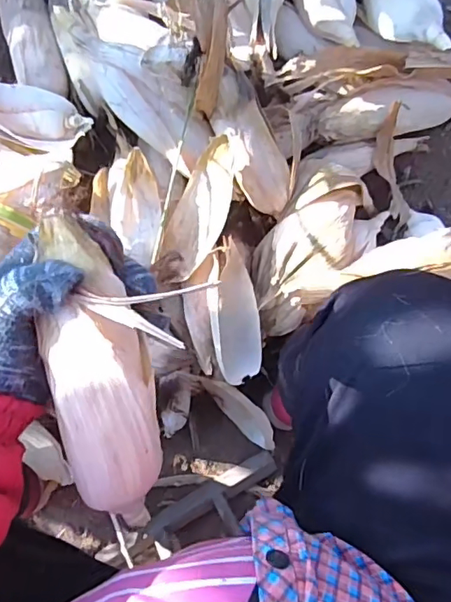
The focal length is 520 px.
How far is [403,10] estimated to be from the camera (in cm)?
67.7

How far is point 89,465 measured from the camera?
1.085ft

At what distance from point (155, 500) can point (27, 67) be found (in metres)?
0.622

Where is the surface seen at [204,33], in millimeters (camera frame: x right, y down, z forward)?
(-21, -261, 513)

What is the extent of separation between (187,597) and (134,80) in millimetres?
532

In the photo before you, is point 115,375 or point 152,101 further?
point 152,101

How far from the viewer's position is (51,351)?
0.298m

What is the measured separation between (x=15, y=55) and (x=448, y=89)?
599 millimetres

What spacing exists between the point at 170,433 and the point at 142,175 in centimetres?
36.0

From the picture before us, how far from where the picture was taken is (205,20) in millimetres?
507

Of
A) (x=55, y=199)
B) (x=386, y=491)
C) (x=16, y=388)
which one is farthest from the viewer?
(x=55, y=199)

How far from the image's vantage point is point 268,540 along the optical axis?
13.02 inches

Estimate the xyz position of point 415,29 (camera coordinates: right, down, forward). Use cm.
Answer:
(24.4, -34.9, 67.5)

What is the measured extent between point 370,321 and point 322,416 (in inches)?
3.19

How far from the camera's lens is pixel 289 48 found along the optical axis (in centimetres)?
73.0

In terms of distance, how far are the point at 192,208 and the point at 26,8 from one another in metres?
0.353

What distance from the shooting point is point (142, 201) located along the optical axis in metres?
0.644

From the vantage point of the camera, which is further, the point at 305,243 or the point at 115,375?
the point at 305,243

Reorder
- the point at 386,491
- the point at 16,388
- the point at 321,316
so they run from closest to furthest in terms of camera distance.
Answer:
1. the point at 16,388
2. the point at 386,491
3. the point at 321,316

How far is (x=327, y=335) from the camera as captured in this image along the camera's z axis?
0.414 m

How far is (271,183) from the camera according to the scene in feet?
2.207

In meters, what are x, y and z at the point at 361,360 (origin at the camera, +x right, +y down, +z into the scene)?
(0.096, 0.042, 0.366)

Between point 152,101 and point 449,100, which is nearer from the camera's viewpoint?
point 152,101
